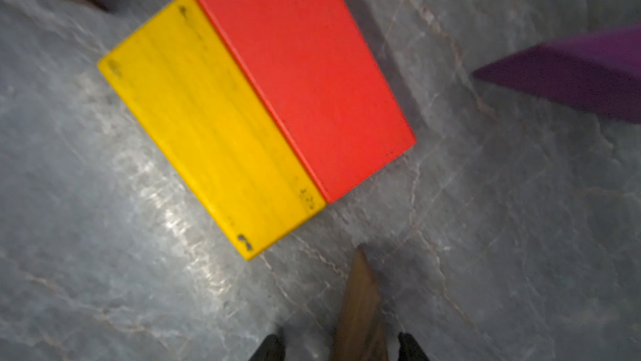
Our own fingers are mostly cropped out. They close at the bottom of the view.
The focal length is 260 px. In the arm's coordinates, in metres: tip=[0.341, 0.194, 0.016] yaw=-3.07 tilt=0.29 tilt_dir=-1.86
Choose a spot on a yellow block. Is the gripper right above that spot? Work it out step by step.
Yellow block: pixel (172, 70)
Where the gripper would land: (336, 354)
Offset right in the image ≈ -0.043 m
Offset up in the image ≈ 0.085 m
Image right, in the arm's axes = (cos(yaw), sin(yaw)) = (cos(-3.07), sin(-3.07)) = (-0.997, -0.072)
Image up, in the arm's axes = (-sin(yaw), cos(yaw)) = (0.072, -0.997)
Move = offset right * image right + offset up * image up = -0.043 * (-0.997, -0.072) + 0.085 * (0.072, -0.997) = (0.049, -0.082) m
Goal = tip + move = (0.341, 0.194) + (0.049, -0.082) = (0.390, 0.112) m
Length of the move = sqrt(0.049^2 + (-0.082)^2) = 0.096 m
Lined up (within 0.02 m)? 0.096 >= 0.02, so no
